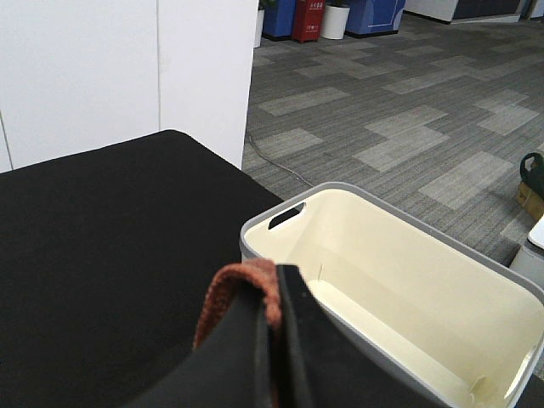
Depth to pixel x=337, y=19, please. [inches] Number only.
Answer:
197.7
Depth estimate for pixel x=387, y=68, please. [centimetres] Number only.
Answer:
438.8
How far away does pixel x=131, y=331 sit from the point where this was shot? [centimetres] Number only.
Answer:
64.4
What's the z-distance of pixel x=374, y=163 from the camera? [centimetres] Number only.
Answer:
265.8
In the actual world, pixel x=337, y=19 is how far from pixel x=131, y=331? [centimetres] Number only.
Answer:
499.7
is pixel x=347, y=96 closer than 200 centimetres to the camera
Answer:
Nope.
